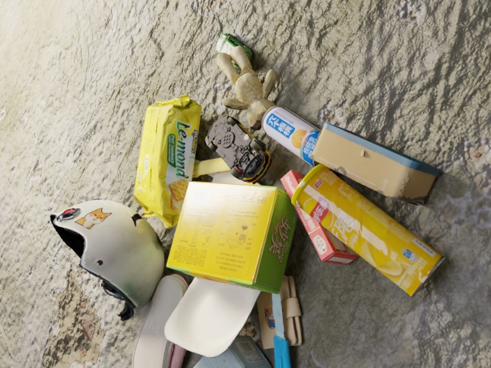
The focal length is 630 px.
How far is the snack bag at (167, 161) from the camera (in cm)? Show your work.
Edges: (185, 94), (165, 228)
True size ~ 25.9 cm
Apparent size = sqrt((185 - 165)**2 + (228 - 94)**2) = 135 px
Depth = focal length * true size / apparent size = 630 * 25.9 / 135 = 120.9 cm
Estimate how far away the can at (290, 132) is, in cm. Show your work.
Edges: (265, 113), (314, 147)
True size ~ 9.6 cm
Apparent size = sqrt((314 - 265)**2 + (147 - 113)**2) = 60 px
Depth = focal length * true size / apparent size = 630 * 9.6 / 60 = 100.8 cm
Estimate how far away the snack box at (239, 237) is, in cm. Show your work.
Edges: (178, 219), (291, 243)
True size ~ 18.9 cm
Apparent size = sqrt((291 - 178)**2 + (243 - 219)**2) = 116 px
Depth = focal length * true size / apparent size = 630 * 18.9 / 116 = 102.6 cm
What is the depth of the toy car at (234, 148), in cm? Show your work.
Edges: (211, 125), (264, 174)
True size ~ 12.1 cm
Apparent size = sqrt((264 - 211)**2 + (174 - 125)**2) = 72 px
Depth = focal length * true size / apparent size = 630 * 12.1 / 72 = 105.9 cm
